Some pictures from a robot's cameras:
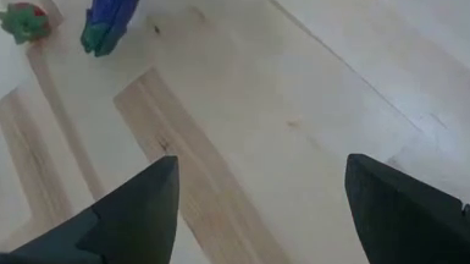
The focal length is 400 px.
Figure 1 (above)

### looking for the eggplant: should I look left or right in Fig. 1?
Left.

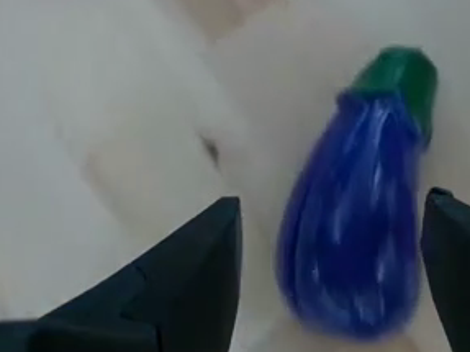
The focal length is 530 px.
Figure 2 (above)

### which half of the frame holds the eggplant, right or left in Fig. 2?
Right.

